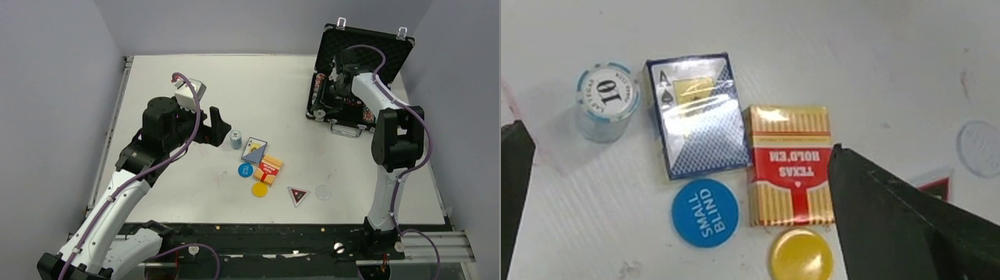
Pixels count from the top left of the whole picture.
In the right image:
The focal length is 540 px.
**Planning a pinch grasp: is the blue card deck @ (698, 114) narrower than the 2.9 centimetres finger gap? Reply YES or NO.**
NO

**The blue card deck @ (698, 114) — depth?**
40.4 centimetres

